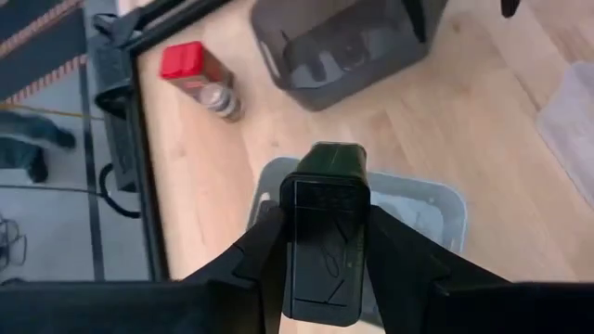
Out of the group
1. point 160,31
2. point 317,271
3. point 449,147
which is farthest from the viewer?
point 160,31

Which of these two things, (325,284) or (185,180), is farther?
(185,180)

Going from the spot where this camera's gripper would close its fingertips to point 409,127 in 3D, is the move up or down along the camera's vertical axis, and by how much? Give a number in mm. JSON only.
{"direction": "up", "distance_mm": 68}

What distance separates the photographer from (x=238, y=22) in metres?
0.470

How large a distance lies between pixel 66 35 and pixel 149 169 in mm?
2425

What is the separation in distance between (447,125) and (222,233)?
1.008ft

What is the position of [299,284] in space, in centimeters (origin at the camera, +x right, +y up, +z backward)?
(0.0, -4.0, -10.5)

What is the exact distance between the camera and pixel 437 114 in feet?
1.120

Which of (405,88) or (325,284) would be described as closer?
(325,284)

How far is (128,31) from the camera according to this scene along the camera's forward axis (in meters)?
0.521

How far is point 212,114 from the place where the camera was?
17.65 inches

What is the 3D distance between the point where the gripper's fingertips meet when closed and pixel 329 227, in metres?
0.011

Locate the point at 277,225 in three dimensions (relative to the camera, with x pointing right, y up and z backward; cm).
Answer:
(-0.6, -1.6, -8.6)

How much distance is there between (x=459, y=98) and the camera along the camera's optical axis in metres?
0.337

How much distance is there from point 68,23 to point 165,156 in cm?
248.4

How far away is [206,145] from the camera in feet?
1.442

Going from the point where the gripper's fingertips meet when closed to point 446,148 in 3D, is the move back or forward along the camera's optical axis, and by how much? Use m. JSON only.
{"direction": "forward", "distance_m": 0.221}

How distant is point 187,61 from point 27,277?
6.944 feet

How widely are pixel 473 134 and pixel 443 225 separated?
106 millimetres

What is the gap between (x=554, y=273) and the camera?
0.905 ft

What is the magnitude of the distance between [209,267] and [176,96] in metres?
0.473

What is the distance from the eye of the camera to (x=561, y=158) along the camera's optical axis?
0.293 meters

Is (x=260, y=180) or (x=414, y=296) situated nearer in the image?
(x=414, y=296)

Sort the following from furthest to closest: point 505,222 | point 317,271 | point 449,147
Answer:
point 449,147
point 505,222
point 317,271

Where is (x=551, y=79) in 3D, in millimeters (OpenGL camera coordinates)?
(264, 95, -311)

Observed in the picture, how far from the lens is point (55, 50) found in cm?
215.6

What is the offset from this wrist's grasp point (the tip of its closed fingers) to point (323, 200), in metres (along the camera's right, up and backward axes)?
(-0.002, 0.009, 0.012)
